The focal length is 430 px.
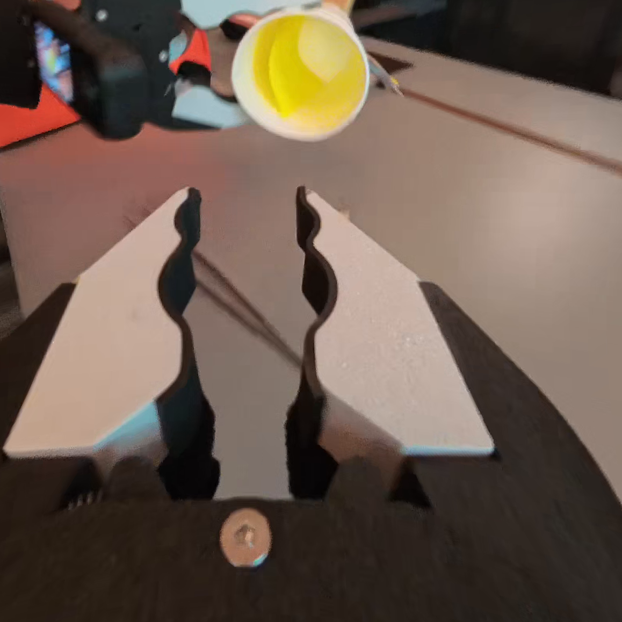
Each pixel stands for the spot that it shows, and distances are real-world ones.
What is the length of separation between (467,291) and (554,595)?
1.097 feet

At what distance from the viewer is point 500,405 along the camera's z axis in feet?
0.251

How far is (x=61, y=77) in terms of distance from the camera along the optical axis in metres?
0.198

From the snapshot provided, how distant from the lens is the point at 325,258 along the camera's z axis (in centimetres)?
10.2

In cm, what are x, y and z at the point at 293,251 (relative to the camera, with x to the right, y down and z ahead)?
(-1.9, -6.1, 40.8)

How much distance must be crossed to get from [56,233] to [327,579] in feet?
1.579

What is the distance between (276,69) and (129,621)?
0.330 m

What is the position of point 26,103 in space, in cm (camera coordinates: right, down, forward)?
(-24.3, -17.7, 31.5)

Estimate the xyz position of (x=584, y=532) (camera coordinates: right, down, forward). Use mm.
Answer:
(33, 26, 64)

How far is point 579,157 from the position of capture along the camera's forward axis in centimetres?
50.9

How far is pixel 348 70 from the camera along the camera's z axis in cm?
28.4

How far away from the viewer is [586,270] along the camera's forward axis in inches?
15.31

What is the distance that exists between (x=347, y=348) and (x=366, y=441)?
17mm

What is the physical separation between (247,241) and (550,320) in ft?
0.845

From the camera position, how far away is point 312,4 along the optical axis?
27.0cm

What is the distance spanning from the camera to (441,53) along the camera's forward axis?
1037 mm

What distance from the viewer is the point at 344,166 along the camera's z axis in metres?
0.509
